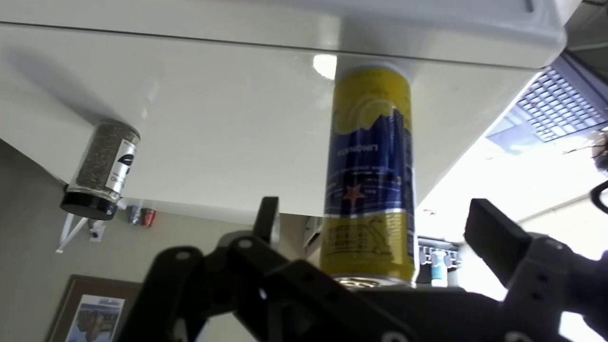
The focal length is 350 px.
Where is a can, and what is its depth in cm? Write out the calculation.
Position in the image: (370, 166)
Endpoints: (326, 175), (413, 177)
Apparent size = √((413 - 326)² + (177 - 175)²) = 87 px
Actual size ≈ 5.5 cm
Distance = focal length · actual size / apparent size = 350 · 5.5 / 87 = 22.1 cm
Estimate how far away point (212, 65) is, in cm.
25.8
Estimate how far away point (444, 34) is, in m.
0.217
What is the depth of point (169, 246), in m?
2.239
